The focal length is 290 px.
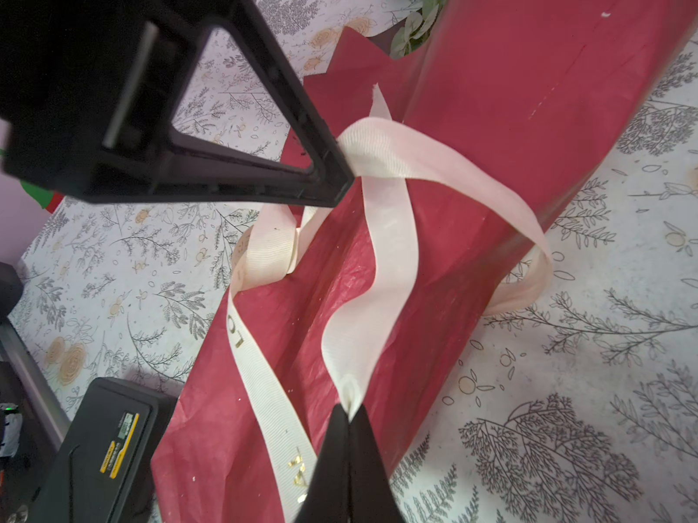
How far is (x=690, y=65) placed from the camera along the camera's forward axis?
186mm

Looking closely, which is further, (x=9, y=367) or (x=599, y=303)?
(x=9, y=367)

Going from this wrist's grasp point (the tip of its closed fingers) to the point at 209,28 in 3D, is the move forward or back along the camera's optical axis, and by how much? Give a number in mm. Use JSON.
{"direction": "back", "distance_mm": 33}

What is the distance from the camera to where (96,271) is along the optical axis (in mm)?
350

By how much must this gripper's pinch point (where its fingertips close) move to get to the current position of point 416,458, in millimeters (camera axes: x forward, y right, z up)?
(73, 39, -56)

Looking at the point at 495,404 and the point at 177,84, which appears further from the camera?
the point at 495,404

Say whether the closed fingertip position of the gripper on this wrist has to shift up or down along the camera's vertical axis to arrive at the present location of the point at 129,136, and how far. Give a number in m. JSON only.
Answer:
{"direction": "up", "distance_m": 0.076}

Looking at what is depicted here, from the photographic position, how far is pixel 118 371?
0.280 m

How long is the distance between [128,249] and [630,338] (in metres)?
0.447

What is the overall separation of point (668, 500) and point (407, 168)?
177 mm

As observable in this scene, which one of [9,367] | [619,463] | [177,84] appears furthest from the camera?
[9,367]

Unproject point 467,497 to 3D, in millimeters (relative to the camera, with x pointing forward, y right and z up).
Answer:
(155, 61, -115)

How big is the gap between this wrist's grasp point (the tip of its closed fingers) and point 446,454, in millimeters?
102

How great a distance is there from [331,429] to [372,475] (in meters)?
0.019

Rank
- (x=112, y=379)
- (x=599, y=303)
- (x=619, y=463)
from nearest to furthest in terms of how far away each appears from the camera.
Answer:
(x=619, y=463) → (x=599, y=303) → (x=112, y=379)

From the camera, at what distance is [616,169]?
181mm

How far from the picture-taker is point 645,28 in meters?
0.133

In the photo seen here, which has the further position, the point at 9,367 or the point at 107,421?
the point at 9,367

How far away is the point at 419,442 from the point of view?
17.1cm

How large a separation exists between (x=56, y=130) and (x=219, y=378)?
0.166 metres

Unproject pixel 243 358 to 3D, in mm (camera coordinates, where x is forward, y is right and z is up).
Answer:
(157, -56, -48)

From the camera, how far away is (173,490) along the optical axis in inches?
7.06

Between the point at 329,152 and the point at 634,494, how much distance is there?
19.3 centimetres

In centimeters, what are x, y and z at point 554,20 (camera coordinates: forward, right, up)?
(14.1, 10.1, 11.0)

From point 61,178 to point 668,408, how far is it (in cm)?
24.1

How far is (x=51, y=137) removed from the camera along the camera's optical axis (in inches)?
2.46

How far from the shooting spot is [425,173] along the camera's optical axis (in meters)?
0.103
